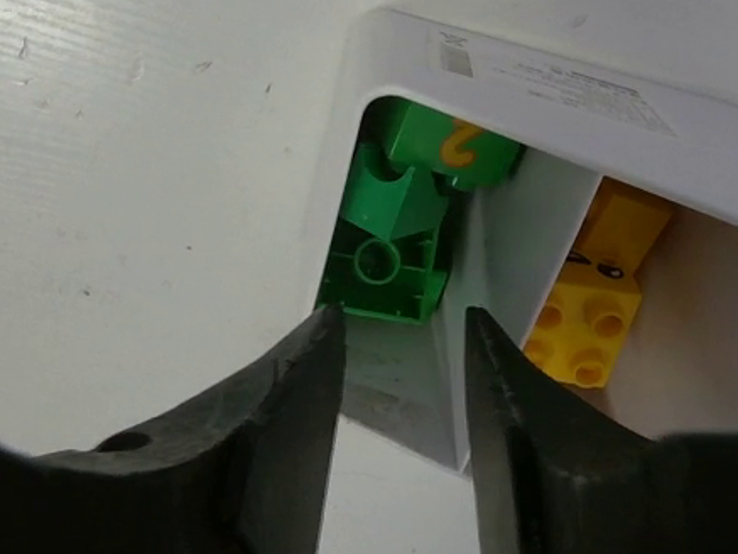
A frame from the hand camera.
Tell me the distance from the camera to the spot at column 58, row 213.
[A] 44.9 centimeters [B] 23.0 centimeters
B
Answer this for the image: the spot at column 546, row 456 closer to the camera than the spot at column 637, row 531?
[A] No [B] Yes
A
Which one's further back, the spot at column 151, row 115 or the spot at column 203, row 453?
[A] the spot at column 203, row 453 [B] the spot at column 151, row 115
B
